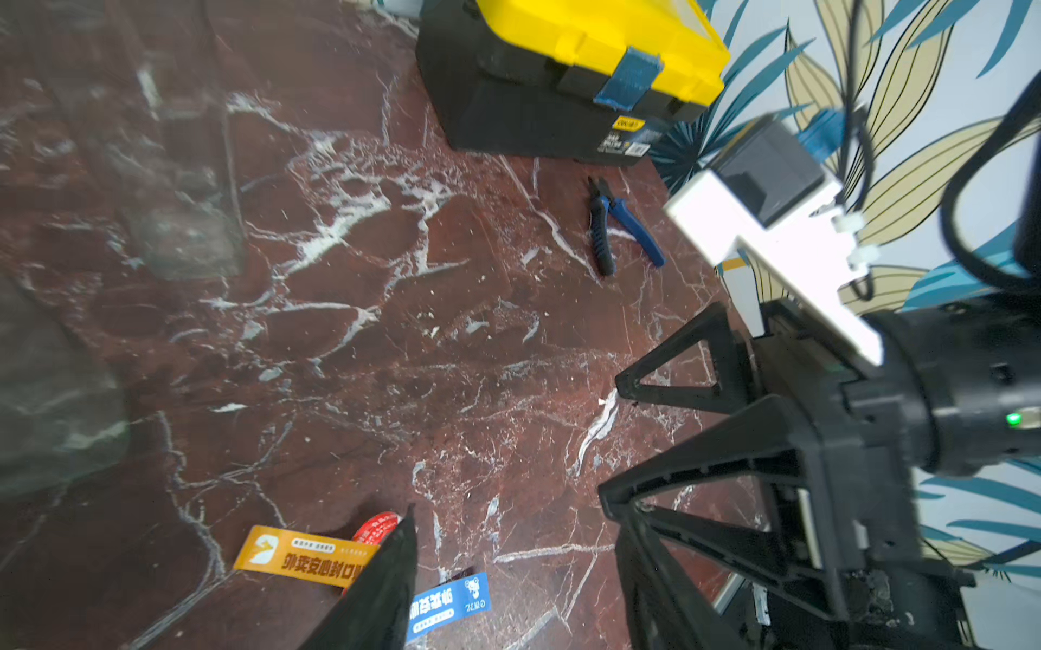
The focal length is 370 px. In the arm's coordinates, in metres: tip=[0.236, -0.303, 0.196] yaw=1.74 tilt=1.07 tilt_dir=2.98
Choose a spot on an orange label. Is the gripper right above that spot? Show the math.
Orange label: pixel (316, 558)
Where the gripper would land: (373, 538)
Gap right in the picture ≈ -0.031 m
Gap up in the picture ≈ -0.010 m
Picture right, in the arm's axes = (cos(yaw), sin(yaw)) = (cos(1.74), sin(1.74)) = (-0.168, 0.986)
Picture up, in the arm's axes = (-sin(yaw), cos(yaw)) = (-0.986, -0.168)
Move = gap right · picture right + gap up · picture up = -0.031 · (-0.168, 0.986) + (-0.010) · (-0.986, -0.168) = (0.015, -0.029) m
Target = tip + move = (0.236, -0.303) + (0.015, -0.029) = (0.251, -0.332) m
Length of the move = √(0.015² + (-0.029)²) = 0.033 m
Lined up (within 0.02 m)? 0.033 ≥ 0.02, so no
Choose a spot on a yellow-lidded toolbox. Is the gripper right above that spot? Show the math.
Yellow-lidded toolbox: pixel (547, 77)
Where the gripper would land: (373, 538)
Gap right in the picture ≈ 0.068 m
Gap up in the picture ≈ 0.362 m
Picture right, in the arm's axes = (cos(yaw), sin(yaw)) = (cos(1.74), sin(1.74)) = (-0.168, 0.986)
Picture up, in the arm's axes = (-sin(yaw), cos(yaw)) = (-0.986, -0.168)
Move = gap right · picture right + gap up · picture up = 0.068 · (-0.168, 0.986) + 0.362 · (-0.986, -0.168) = (-0.368, 0.006) m
Target = tip + move = (0.236, -0.303) + (-0.368, 0.006) = (-0.132, -0.297) m
Length of the move = √((-0.368)² + 0.006²) = 0.368 m
Lined up (within 0.02 m)? 0.368 ≥ 0.02, so no
